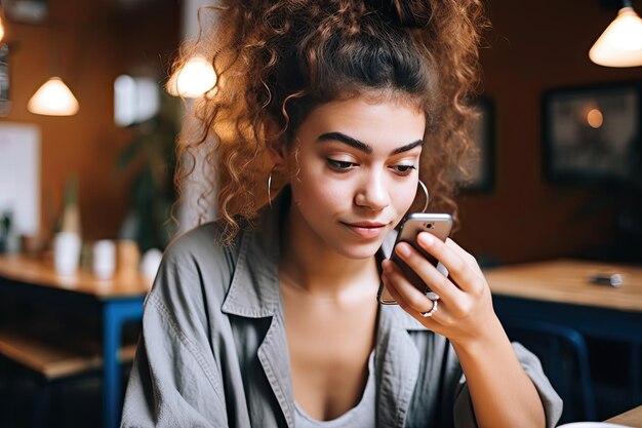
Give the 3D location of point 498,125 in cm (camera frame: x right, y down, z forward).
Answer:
(142, -70, 561)

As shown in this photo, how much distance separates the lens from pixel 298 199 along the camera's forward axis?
1213 mm

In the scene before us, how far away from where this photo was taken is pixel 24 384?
15.5ft

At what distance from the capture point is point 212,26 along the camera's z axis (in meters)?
1.41

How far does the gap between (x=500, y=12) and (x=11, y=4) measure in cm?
465

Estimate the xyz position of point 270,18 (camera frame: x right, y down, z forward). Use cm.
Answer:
(-9, -35, 126)

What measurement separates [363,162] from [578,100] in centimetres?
440

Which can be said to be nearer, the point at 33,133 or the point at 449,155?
the point at 449,155

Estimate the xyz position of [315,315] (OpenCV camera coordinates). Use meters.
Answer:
(-0.01, 0.19, 1.33)

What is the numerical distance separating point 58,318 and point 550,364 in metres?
3.45

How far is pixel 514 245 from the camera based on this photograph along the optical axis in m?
5.57

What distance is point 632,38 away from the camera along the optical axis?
2248 mm

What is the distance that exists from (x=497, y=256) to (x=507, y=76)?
4.68 ft

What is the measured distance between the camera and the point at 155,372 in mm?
1129

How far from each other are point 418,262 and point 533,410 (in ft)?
1.15

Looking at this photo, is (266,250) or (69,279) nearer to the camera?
(266,250)

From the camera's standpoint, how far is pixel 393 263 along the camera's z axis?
102cm

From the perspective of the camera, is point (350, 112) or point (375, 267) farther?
point (375, 267)

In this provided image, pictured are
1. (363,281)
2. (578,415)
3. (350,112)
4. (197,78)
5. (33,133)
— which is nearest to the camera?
(350,112)

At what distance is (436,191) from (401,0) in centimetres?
48

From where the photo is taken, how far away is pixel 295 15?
1235 mm

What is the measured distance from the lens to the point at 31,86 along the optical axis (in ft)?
23.7

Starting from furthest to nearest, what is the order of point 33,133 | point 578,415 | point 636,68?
point 33,133
point 636,68
point 578,415
